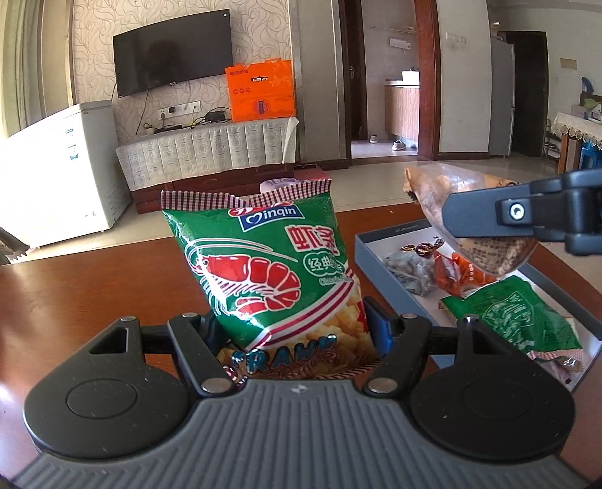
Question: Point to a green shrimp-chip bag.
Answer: x=271, y=271

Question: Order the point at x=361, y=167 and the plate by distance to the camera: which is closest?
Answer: I can't spot any plate.

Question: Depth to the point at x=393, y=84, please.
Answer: 3.07 m.

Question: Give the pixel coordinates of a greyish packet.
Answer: x=410, y=271

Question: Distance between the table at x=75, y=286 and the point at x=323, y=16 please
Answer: 2.35 m.

